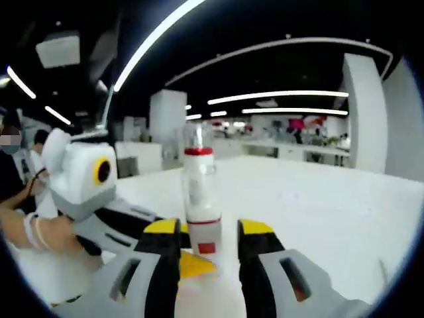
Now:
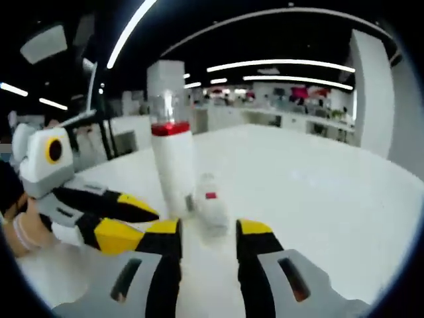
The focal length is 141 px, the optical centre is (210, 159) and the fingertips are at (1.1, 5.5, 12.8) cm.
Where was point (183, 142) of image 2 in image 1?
[206, 167]
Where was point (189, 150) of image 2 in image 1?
[209, 174]
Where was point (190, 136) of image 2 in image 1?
[213, 159]
